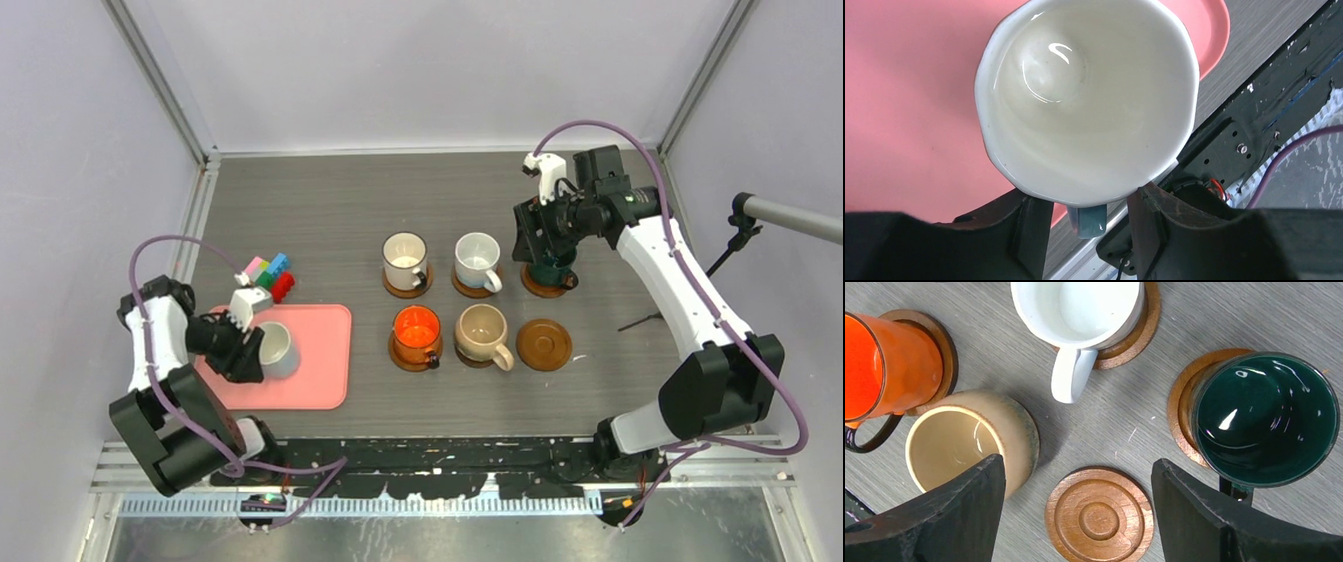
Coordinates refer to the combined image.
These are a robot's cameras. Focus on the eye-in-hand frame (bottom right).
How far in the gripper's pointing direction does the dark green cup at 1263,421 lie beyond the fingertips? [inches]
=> 4.3
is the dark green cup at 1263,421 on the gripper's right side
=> yes
